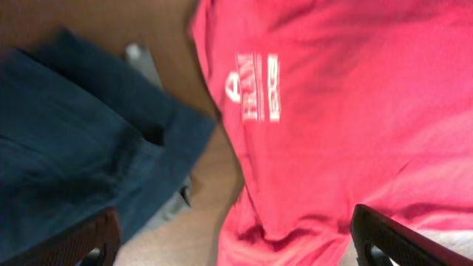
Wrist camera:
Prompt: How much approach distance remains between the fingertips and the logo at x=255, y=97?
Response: 28.5 cm.

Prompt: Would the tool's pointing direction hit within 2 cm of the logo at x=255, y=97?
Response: Nope.

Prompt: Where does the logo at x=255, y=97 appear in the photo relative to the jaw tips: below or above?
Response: Above.

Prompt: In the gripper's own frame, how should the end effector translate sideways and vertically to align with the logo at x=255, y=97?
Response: 2.8 cm right and 4.0 cm down.

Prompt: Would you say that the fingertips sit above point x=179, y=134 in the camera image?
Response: Nope.

